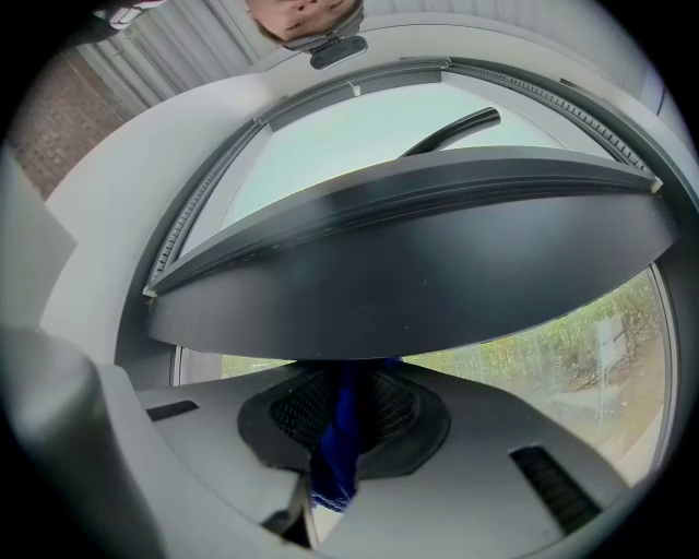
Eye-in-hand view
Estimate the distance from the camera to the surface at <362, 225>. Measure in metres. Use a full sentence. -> Seen from the camera, the surface at <362, 225> lies at a depth of 0.104 m.
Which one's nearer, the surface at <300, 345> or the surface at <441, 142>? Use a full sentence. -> In the depth comparison of the surface at <300, 345> and the surface at <441, 142>, the closer one is the surface at <300, 345>.
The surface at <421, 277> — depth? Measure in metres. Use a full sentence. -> The surface at <421, 277> sits 0.089 m from the camera.
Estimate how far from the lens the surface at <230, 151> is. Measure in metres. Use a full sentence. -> The estimated depth of the surface at <230, 151> from the camera is 0.371 m.
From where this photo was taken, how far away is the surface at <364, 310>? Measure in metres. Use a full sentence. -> Looking through the camera, the surface at <364, 310> is about 0.091 m away.
